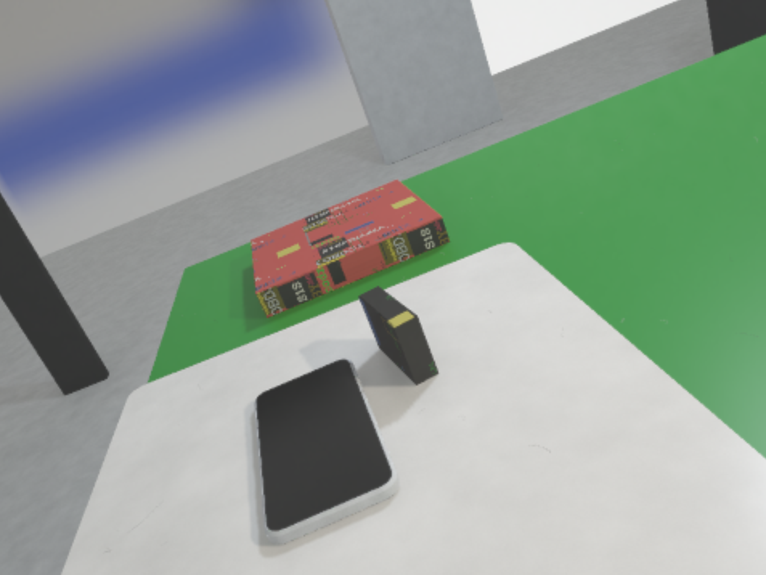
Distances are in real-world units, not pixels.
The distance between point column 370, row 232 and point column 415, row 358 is 0.24 metres.
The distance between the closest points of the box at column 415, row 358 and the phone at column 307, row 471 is 0.02 metres.
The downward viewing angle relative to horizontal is 22 degrees.
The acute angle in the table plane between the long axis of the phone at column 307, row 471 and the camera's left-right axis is 77 degrees.
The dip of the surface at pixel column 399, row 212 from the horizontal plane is 0 degrees.
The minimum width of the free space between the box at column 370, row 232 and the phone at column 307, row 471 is 0.14 metres.
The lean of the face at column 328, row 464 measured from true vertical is 90 degrees.
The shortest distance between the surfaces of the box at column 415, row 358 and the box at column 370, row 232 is 0.14 metres.
